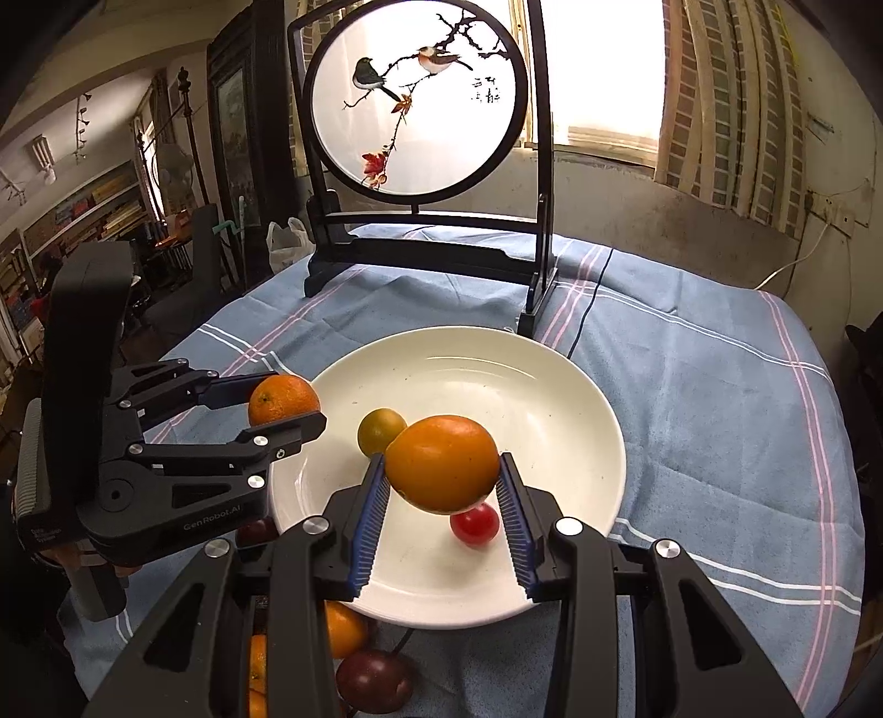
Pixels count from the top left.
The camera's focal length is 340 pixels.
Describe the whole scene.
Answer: Two black grippers hold orange fruits near a plate on a cloth-covered table, with more fruit on the plate and at the table's near edge. A decorative screen painted with birds stands behind the plate. Beyond it are a bright window with curtains and a cluttered room to the left.
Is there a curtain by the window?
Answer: Yes, a patterned one.
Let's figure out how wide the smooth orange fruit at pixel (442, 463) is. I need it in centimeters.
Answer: 3.6
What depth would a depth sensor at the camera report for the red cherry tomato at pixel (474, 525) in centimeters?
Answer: 18.5
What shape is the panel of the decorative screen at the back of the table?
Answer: Round
